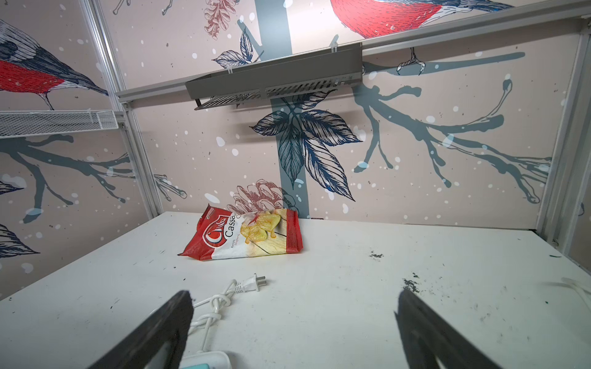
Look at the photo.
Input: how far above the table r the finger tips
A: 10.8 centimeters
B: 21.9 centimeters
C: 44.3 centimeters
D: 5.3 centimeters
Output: B
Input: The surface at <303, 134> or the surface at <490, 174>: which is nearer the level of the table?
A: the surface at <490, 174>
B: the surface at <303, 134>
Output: A
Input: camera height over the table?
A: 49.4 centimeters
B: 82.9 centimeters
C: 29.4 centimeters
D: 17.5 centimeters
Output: C
